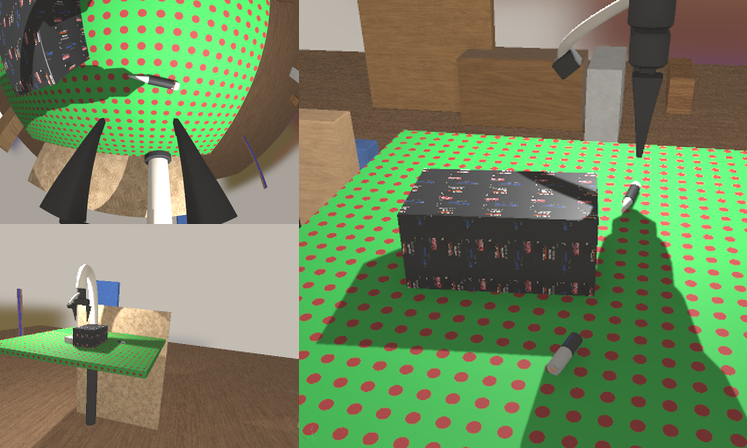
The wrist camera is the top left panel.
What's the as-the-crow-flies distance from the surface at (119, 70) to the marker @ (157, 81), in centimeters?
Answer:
Roughly 7.0 centimeters.
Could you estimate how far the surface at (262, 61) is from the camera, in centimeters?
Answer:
86.0 centimeters or so.
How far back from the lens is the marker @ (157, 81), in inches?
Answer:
7.4 inches, roughly.
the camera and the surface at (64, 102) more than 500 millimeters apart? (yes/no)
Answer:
No
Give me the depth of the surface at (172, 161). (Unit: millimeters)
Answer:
Roughly 459 millimeters.
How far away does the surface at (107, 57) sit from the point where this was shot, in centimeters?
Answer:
It's roughly 17.3 centimeters from the lens.
